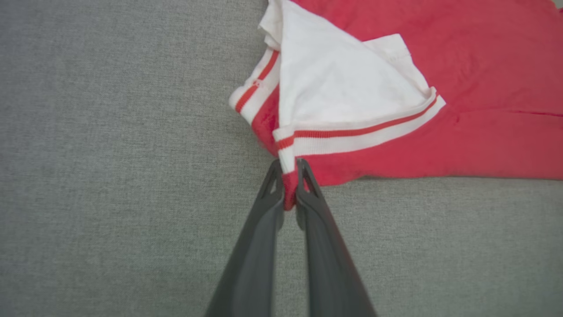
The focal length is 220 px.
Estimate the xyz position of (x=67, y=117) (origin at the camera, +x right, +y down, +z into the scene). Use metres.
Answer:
(-0.140, -0.023, 0.135)

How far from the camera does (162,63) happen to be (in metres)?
0.15

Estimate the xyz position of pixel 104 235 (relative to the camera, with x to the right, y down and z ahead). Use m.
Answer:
(-0.107, 0.051, 0.126)

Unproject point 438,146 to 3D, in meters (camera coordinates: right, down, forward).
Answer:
(0.126, -0.004, 0.169)

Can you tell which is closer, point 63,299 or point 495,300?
point 63,299

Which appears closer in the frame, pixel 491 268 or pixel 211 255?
pixel 211 255

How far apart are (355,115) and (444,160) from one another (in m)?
0.10

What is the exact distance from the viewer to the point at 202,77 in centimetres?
15.3

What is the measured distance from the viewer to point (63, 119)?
0.13m

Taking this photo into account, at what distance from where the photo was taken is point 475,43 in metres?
0.20

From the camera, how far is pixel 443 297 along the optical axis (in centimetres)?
15.4

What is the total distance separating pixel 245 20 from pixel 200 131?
98 mm

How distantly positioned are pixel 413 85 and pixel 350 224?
0.11m

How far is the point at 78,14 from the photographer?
0.504 feet

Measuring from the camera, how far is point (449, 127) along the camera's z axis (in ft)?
0.57

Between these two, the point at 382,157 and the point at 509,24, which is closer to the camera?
the point at 382,157

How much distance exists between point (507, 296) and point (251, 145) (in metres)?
0.24

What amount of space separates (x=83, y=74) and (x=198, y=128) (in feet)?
0.29

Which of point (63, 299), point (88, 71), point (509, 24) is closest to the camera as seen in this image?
point (63, 299)

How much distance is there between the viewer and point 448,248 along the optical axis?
0.519ft

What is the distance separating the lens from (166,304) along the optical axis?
0.13 meters

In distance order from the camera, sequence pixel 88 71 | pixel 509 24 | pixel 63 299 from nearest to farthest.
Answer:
pixel 63 299, pixel 88 71, pixel 509 24

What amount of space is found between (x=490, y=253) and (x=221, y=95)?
0.24 m
